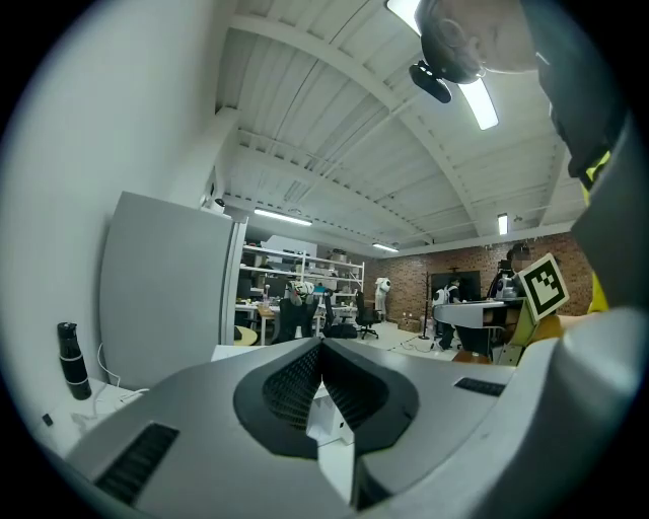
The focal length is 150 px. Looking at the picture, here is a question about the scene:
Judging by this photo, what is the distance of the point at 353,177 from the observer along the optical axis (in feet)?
7.310

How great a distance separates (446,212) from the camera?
274.8 cm

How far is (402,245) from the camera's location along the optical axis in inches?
202.98

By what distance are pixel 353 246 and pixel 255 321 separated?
3768 millimetres

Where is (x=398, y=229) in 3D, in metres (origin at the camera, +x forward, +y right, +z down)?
(4.042, 2.055, -0.869)

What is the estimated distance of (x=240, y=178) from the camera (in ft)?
7.688

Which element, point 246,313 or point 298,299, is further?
point 246,313

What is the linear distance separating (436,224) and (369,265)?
3.018 meters

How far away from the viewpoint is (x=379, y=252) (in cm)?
561.8

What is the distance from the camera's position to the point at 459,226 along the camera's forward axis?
320.9 centimetres

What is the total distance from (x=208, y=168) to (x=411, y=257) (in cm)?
559.3

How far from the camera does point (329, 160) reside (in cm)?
192.2

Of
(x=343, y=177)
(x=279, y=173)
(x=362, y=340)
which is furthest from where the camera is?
(x=362, y=340)

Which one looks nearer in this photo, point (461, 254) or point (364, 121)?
point (364, 121)

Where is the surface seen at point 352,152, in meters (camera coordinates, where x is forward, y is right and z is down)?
(1.729, 0.353, -1.396)

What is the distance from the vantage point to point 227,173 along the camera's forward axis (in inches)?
65.97

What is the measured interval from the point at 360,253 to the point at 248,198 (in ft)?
12.214

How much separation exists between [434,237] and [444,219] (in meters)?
1.352

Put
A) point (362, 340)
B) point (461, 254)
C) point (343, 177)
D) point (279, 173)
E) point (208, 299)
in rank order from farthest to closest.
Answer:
point (461, 254)
point (362, 340)
point (343, 177)
point (279, 173)
point (208, 299)

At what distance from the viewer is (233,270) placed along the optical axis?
0.561 metres

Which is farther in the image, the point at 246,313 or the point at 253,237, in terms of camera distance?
the point at 253,237

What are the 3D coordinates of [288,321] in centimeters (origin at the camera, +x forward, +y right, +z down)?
(185.2, -46.5, 78.6)

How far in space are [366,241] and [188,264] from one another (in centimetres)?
485.5
